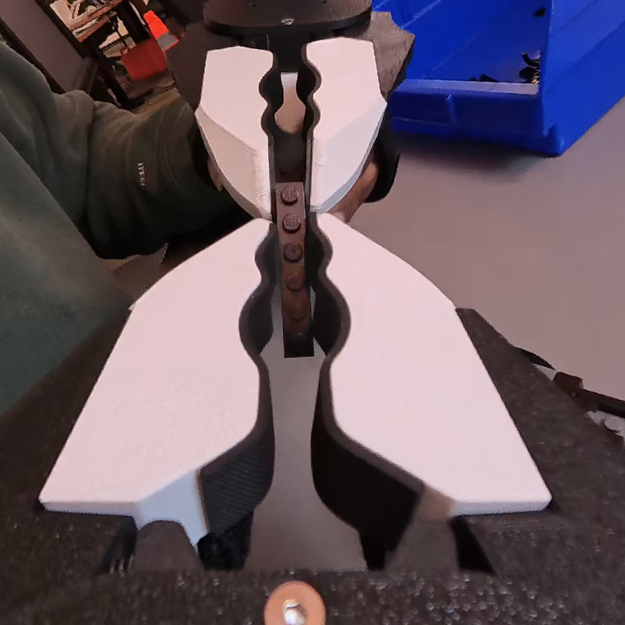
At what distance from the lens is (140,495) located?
6.6 centimetres

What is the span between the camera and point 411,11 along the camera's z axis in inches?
16.62

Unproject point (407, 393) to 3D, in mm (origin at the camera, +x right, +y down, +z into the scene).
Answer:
(14, 12, 81)

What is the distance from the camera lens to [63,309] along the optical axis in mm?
279

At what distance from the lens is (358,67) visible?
0.179 meters

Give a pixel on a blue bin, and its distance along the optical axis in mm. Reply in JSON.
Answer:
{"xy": [610, 17], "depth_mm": 265}

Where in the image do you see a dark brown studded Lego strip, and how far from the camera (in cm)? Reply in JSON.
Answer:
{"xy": [293, 268], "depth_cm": 13.3}

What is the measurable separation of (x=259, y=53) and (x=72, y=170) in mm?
268

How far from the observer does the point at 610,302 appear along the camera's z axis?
0.224m

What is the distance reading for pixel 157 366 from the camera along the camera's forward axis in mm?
83

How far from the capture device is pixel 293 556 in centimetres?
20.6

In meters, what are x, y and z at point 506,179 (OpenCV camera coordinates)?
(0.117, -0.083, 0.308)

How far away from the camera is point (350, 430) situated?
7.5 cm
